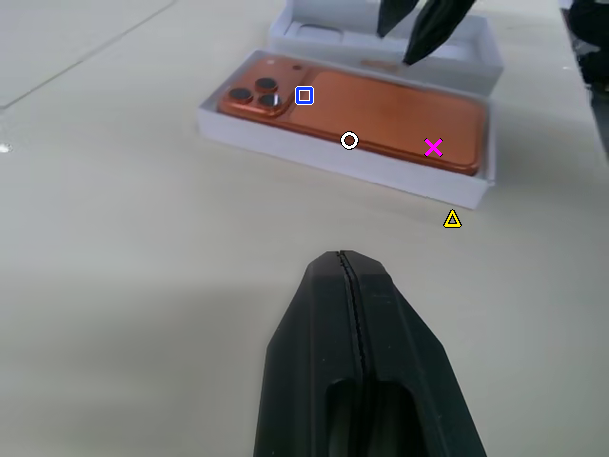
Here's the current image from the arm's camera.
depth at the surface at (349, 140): 8.3 in
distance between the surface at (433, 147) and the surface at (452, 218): 1.7 in
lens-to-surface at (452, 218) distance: 8.4 in
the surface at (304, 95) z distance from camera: 9.3 in
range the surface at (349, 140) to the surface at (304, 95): 2.0 in
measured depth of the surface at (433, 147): 8.3 in
